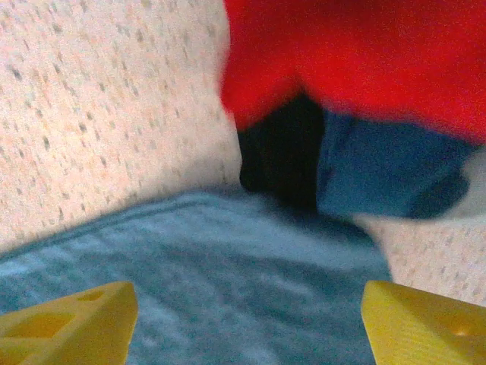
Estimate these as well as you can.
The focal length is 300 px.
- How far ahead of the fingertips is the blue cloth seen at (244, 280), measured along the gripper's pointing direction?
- The blue cloth seen at (244, 280): 1.7 inches.
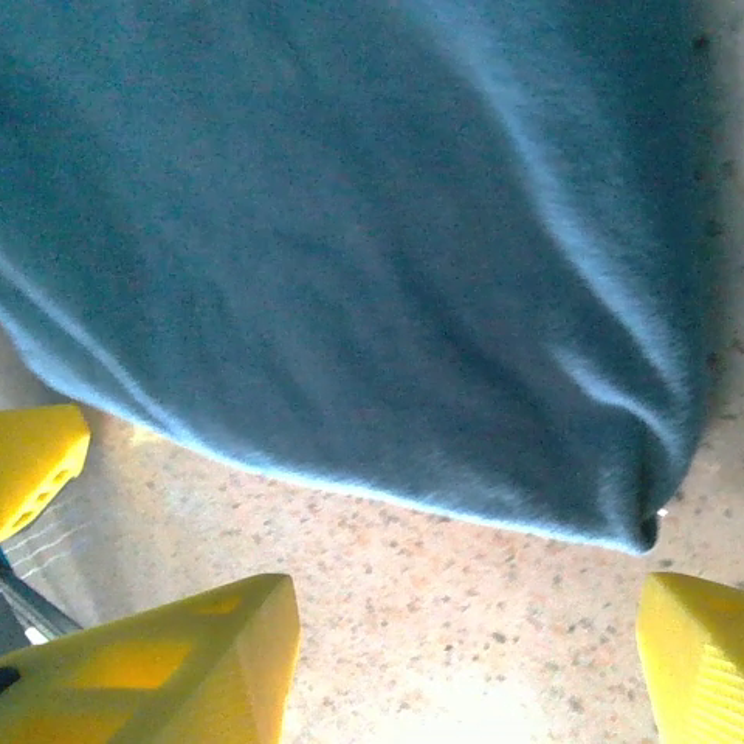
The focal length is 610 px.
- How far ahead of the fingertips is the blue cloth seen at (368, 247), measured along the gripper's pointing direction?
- The blue cloth seen at (368, 247): 2.0 inches.
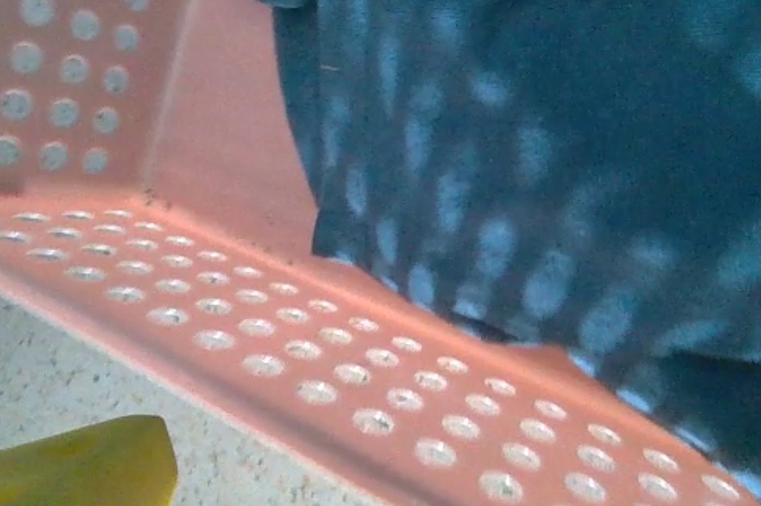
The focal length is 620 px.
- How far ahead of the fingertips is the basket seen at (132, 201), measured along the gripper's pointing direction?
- The basket seen at (132, 201): 5.6 inches.
